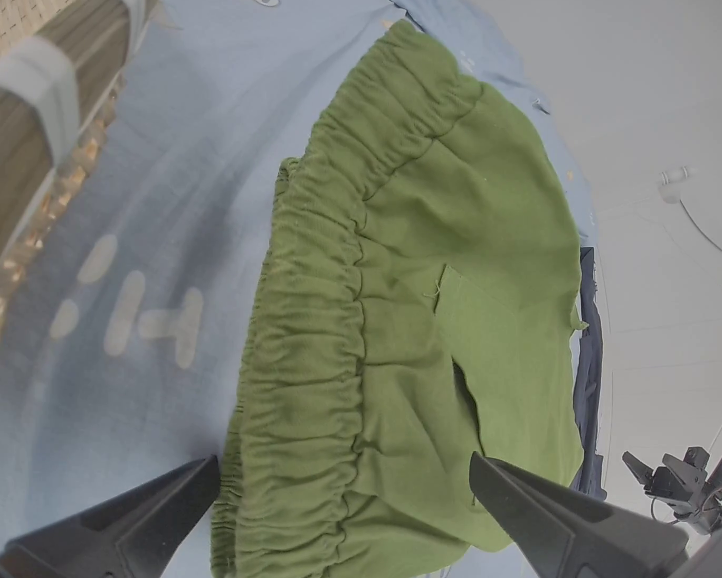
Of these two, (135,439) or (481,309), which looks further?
(481,309)

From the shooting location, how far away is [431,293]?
135 mm

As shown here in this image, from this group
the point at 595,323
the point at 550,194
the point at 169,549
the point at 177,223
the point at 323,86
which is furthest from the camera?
the point at 595,323

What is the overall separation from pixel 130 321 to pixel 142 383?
0.020 metres

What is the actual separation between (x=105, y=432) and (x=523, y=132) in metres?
0.171

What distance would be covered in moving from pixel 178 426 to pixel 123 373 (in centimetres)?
2.5

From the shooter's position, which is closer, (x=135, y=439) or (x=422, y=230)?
(x=135, y=439)

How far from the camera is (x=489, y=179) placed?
0.311ft

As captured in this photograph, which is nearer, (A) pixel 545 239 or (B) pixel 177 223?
(B) pixel 177 223

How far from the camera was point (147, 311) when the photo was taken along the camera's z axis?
0.073 meters

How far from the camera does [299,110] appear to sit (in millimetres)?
137

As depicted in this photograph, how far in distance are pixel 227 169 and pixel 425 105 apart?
78 mm

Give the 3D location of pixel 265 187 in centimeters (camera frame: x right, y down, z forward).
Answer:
(-4.1, -4.5, 11.3)

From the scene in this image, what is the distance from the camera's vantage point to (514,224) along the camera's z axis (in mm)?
113

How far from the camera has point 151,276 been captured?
0.249 ft

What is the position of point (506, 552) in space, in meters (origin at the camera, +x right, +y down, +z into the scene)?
(0.162, 0.271, 0.188)

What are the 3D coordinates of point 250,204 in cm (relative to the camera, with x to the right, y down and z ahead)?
(-4.5, -3.6, 10.7)

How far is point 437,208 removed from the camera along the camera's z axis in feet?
0.319

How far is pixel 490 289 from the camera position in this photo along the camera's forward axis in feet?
0.554

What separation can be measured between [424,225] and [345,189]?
3.9cm

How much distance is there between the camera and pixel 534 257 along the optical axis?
0.145 metres

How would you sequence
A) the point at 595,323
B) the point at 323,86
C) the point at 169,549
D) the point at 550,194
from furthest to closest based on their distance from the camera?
the point at 595,323 → the point at 323,86 → the point at 550,194 → the point at 169,549

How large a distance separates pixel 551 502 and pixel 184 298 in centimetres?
12.6
